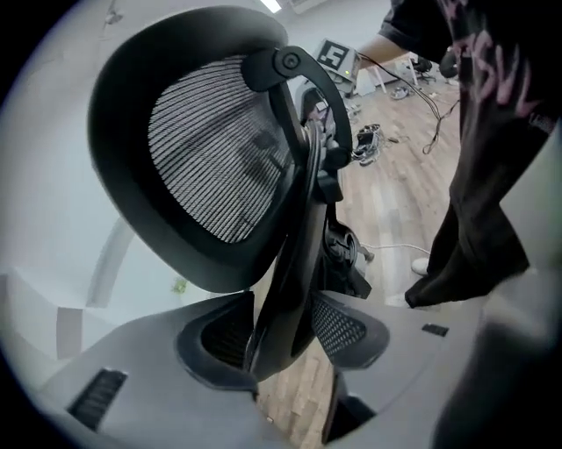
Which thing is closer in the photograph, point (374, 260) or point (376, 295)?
point (376, 295)

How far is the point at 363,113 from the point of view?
6.341ft

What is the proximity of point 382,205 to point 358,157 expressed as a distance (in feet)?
2.705

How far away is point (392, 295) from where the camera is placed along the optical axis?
688 mm

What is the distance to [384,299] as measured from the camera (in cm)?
71.1

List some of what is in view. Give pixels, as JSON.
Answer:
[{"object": "black mesh-backed office chair", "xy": [210, 166]}]

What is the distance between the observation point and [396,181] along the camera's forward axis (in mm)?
1044

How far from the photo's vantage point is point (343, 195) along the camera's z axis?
1.387m

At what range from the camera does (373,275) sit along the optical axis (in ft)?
2.762

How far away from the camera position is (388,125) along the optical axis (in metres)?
1.397

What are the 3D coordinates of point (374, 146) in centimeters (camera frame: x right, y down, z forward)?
(118.8, -101.5, 134.1)

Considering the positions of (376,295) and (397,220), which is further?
(397,220)

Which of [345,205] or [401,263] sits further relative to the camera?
[345,205]

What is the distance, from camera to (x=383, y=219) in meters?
0.990

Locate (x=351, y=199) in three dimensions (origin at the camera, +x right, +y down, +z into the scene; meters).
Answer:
(0.747, -0.273, 1.302)

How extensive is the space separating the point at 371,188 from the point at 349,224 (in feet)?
1.527

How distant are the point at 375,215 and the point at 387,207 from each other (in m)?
0.139

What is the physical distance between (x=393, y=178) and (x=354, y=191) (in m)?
0.443
